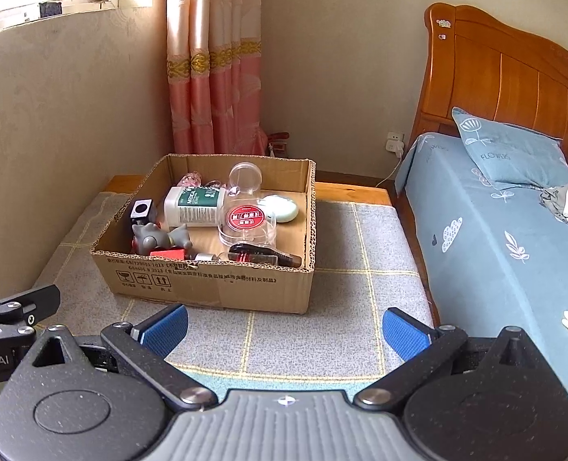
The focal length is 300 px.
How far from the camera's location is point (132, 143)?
626 mm

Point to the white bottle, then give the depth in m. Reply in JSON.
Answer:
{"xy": [195, 205], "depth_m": 0.388}

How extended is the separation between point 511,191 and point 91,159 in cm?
119.9

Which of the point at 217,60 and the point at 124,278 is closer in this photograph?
the point at 124,278

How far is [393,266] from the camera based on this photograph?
1.320ft

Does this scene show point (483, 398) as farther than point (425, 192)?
No

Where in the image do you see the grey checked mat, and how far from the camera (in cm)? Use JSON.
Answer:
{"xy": [337, 325], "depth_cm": 32.8}

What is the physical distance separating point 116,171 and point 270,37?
957 mm

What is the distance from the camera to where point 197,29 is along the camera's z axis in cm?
57.6

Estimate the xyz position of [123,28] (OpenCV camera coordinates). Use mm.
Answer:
(-341, -433, 469)

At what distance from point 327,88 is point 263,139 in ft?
1.265

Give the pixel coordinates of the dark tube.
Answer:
(264,258)

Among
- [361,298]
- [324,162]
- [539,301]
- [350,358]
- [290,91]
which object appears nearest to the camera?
[350,358]

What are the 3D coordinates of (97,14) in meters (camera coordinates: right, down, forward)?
(-0.347, -0.405, 0.372)

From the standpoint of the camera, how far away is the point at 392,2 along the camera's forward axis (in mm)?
962

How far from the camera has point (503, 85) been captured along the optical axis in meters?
0.969

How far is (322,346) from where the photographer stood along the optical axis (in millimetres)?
307

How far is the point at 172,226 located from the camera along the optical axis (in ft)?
1.288

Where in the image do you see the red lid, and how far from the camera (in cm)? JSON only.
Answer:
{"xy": [248, 223], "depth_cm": 36.4}

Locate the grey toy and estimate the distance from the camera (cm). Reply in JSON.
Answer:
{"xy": [158, 237], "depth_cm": 33.0}

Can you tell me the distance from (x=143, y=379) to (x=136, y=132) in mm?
709

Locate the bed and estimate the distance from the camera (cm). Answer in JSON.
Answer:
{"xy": [500, 252], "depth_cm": 59.3}

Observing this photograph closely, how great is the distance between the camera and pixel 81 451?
1.28 inches
